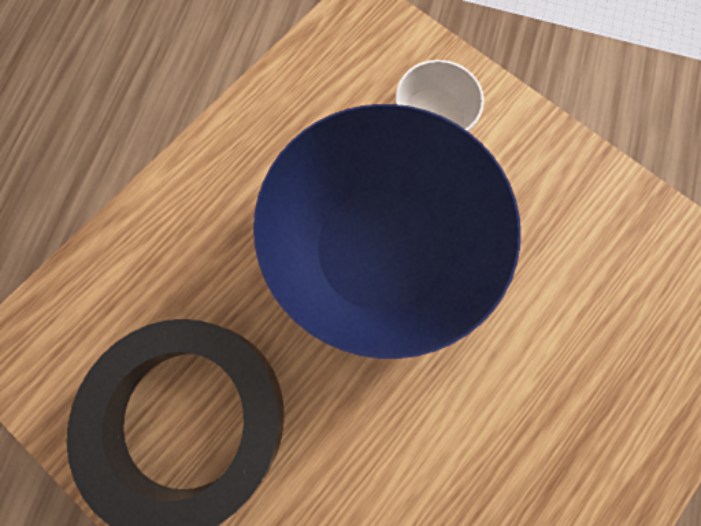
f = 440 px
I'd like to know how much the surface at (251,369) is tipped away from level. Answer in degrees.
0 deg
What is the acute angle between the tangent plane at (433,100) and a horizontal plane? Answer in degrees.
0 deg
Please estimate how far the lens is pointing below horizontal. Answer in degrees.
76 deg
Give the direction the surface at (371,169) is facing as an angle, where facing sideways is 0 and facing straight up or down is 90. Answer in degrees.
43 deg
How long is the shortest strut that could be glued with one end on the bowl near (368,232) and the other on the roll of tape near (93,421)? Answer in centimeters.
3.5 cm
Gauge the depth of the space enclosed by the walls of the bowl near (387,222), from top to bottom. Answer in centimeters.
5.2 cm
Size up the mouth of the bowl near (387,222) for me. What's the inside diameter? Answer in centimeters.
13.7 cm
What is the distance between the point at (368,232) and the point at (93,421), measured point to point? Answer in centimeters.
18.9 cm
